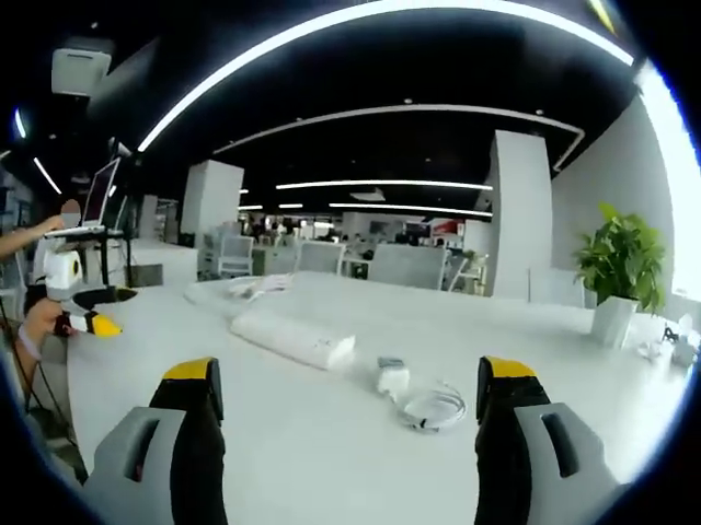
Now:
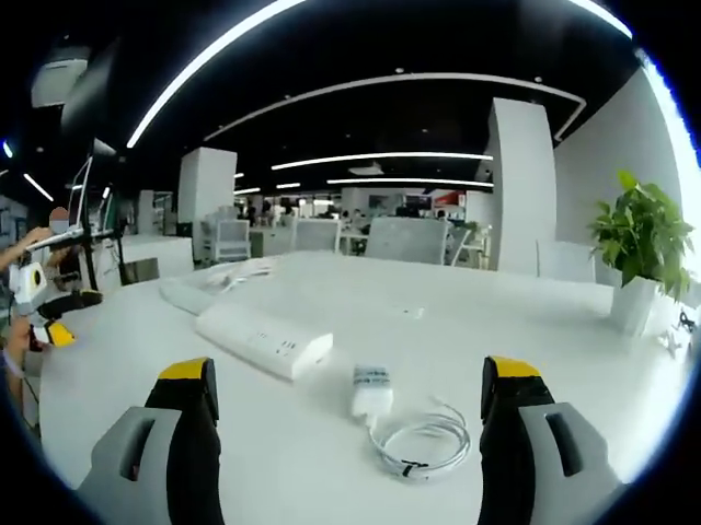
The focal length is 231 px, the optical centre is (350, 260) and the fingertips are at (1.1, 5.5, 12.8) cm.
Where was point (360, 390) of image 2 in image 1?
[385, 371]
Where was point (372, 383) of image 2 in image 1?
[394, 367]
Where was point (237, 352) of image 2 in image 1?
[274, 348]
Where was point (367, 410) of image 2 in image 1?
[389, 387]
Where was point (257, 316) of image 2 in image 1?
[289, 321]
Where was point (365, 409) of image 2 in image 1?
[387, 386]
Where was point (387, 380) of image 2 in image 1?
[405, 363]
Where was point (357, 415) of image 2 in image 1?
[382, 390]
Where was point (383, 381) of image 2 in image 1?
[402, 366]
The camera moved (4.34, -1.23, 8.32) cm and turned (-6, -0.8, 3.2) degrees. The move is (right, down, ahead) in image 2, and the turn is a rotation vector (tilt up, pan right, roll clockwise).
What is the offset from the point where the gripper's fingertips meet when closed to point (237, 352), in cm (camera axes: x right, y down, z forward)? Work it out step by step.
Match in image 1: (274, 348)
Lens distortion: too large to triangulate
Depth by eye ≈ 25.8 cm
Right of the camera ≈ -14.7 cm
Down from the camera ≈ 12.0 cm
From the fingertips = (right, down, depth) − fingertips = (-14.7, 12.0, 25.8) − (1.1, 5.5, 12.8) = (-15.8, 6.5, 13.0) cm
Between the fingers? no
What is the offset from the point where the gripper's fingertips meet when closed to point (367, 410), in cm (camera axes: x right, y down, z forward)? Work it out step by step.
Match in image 1: (389, 387)
Lens distortion: too large to triangulate
Depth by eye ≈ 17.0 cm
Right of the camera ≈ 1.5 cm
Down from the camera ≈ 13.1 cm
From the fingertips = (right, down, depth) − fingertips = (1.5, 13.1, 17.0) − (1.1, 5.5, 12.8) = (0.4, 7.6, 4.2) cm
Between the fingers? no
